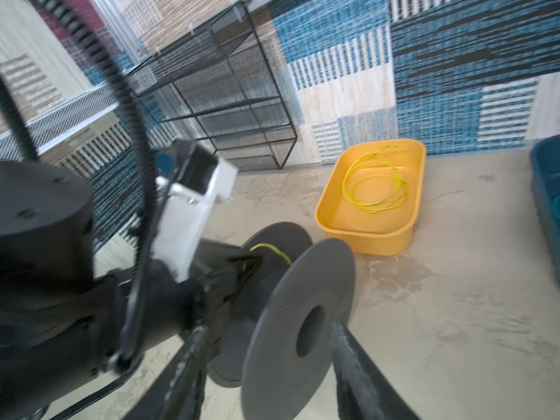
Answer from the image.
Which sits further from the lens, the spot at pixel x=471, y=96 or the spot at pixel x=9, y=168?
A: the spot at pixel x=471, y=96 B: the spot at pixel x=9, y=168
A
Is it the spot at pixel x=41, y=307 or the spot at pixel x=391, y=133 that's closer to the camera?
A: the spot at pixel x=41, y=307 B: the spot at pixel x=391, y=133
A
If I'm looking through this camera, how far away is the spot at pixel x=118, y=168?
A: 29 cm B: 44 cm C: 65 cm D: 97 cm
C
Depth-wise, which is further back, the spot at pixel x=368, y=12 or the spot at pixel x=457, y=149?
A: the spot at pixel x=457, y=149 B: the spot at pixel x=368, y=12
A
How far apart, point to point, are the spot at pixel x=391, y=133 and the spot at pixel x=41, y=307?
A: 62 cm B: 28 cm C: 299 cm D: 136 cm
A
